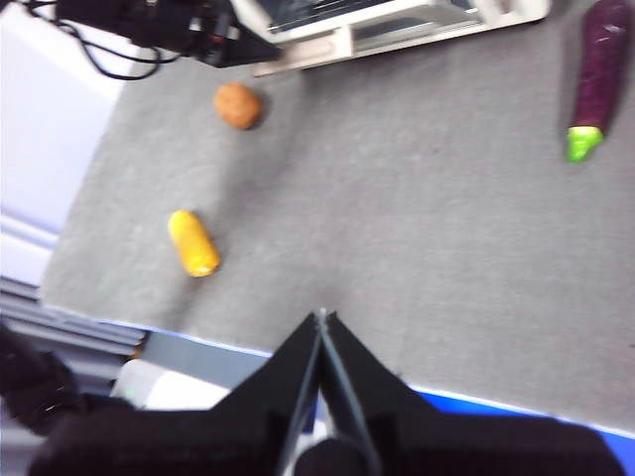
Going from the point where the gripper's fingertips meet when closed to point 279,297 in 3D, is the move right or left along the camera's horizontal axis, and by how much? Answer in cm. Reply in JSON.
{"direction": "left", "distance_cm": 5.6}

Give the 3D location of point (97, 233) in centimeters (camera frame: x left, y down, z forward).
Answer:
(41.2, -0.5, 81.3)

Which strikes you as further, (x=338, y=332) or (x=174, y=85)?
(x=174, y=85)

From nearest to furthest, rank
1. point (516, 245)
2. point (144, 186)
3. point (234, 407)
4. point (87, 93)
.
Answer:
1. point (234, 407)
2. point (516, 245)
3. point (144, 186)
4. point (87, 93)

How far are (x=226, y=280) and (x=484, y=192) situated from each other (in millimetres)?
347

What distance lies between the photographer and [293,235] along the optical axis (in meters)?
0.573

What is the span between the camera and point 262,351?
53.2 cm

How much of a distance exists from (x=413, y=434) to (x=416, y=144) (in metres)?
0.498

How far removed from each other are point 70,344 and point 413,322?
4.814ft

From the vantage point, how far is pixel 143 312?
26.28 inches

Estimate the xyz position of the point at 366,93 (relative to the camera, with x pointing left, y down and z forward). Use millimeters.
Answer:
(-55, -191, 596)

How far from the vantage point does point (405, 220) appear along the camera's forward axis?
0.495 m

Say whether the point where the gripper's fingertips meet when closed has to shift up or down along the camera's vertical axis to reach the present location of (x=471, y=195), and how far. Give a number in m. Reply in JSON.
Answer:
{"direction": "up", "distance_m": 0.068}

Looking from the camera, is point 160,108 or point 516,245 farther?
point 160,108

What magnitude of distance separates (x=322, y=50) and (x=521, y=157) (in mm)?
286

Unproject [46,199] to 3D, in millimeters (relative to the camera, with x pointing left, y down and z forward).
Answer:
(886, -117, 1426)

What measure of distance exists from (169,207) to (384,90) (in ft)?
1.281

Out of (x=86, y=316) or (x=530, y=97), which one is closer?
(x=530, y=97)

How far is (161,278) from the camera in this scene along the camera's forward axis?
0.677 meters

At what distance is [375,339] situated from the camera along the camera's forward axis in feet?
1.516

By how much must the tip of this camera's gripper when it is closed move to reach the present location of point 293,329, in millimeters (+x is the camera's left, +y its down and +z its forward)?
(37, 83, 387)

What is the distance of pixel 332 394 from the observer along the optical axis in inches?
4.08

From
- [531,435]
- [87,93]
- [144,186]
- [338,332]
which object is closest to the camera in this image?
[531,435]

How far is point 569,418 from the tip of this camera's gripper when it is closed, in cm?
31.4

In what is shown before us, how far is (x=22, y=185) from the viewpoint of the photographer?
137.0 centimetres

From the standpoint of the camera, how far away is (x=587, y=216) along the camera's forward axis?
40.0 cm

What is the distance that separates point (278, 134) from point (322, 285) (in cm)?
25.8
